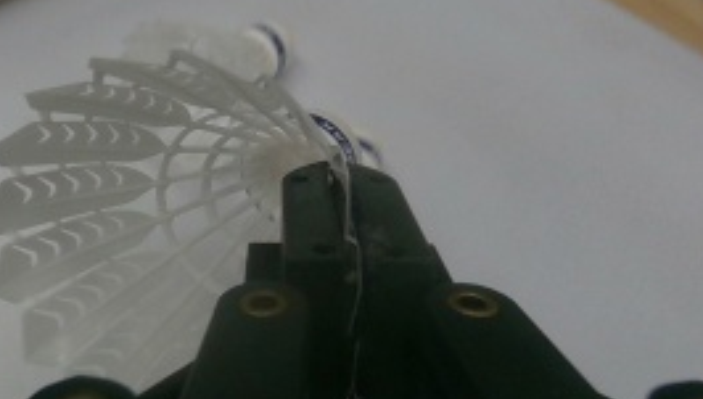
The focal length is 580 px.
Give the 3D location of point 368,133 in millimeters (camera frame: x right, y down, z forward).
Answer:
(7, -31, 273)

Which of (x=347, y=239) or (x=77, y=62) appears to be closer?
(x=347, y=239)

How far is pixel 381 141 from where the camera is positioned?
27.3cm

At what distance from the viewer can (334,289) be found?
8.1 cm

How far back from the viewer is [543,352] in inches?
2.64

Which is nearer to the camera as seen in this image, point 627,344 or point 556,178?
point 627,344

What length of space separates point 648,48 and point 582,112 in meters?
0.08

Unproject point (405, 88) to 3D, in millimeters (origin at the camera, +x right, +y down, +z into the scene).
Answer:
(26, -56, 294)

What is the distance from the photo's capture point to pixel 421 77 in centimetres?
30.0

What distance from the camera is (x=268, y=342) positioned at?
0.07m

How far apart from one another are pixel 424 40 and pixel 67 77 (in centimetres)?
18.4

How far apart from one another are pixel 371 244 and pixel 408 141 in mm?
197

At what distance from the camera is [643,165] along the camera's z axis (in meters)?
0.30

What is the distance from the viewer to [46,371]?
0.18 metres

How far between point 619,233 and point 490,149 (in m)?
0.07

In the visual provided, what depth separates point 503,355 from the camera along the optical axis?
0.217 ft
